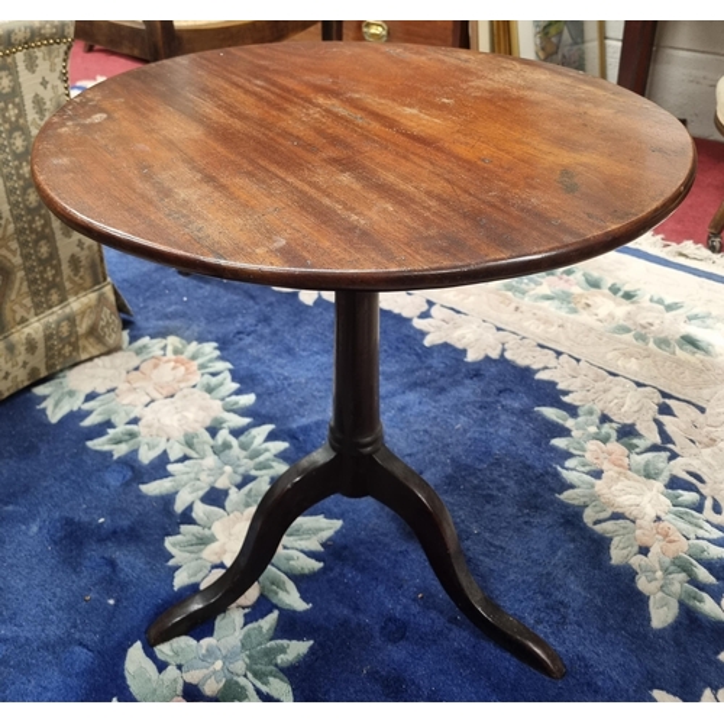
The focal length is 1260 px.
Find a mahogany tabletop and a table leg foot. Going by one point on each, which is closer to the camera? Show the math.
Mahogany tabletop: pixel (362, 164), depth ≈ 147.2 cm
Table leg foot: pixel (452, 559), depth ≈ 168.6 cm
Depths: 147.2 < 168.6
Closer to the camera: mahogany tabletop
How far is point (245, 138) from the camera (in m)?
1.536
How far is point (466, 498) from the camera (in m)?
1.920
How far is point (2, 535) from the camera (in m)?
1.849
